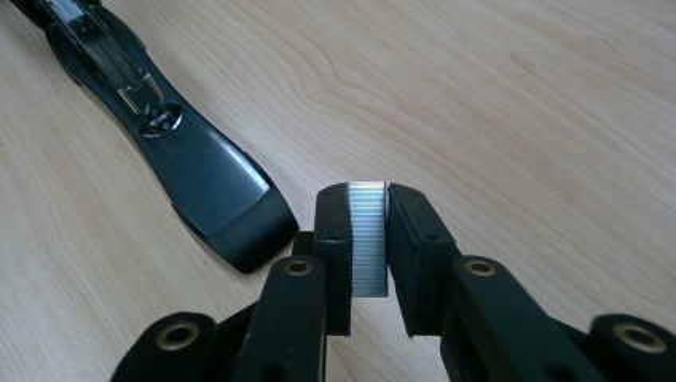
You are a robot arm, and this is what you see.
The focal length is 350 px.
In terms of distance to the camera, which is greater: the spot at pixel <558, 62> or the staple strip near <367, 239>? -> spot at pixel <558, 62>
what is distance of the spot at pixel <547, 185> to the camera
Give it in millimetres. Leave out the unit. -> 206
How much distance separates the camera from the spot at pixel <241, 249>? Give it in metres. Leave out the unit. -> 0.178
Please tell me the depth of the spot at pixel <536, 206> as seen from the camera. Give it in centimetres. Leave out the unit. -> 20.1
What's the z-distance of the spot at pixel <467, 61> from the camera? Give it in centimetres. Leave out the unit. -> 25.1
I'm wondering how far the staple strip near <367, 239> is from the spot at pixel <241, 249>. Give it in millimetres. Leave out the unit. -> 99
